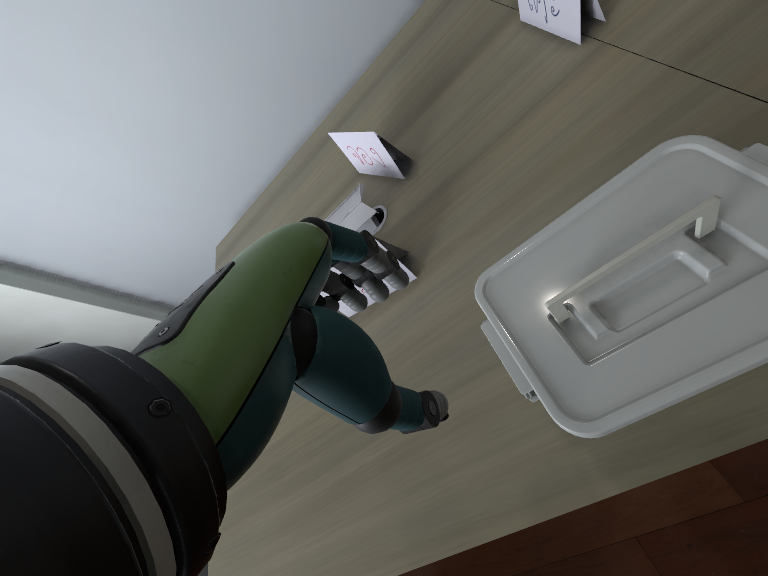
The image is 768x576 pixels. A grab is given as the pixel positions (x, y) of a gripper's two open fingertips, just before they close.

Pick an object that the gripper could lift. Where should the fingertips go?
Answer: [[615, 249], [651, 284]]

